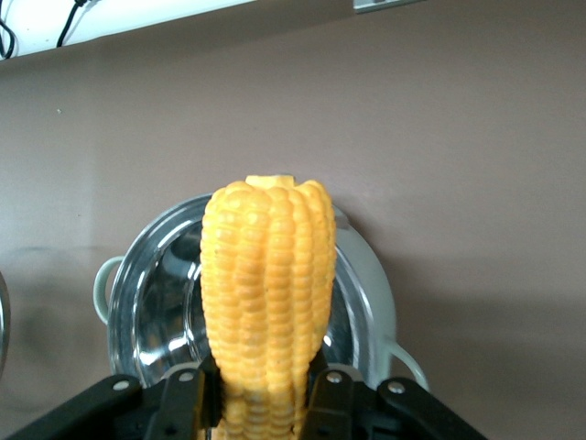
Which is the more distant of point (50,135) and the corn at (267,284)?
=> point (50,135)
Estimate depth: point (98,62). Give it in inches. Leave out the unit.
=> 20.8
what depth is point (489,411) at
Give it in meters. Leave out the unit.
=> 0.334
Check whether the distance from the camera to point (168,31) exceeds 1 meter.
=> No
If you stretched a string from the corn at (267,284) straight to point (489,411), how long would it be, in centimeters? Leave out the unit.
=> 33.3
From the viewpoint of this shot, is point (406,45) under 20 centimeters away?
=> No
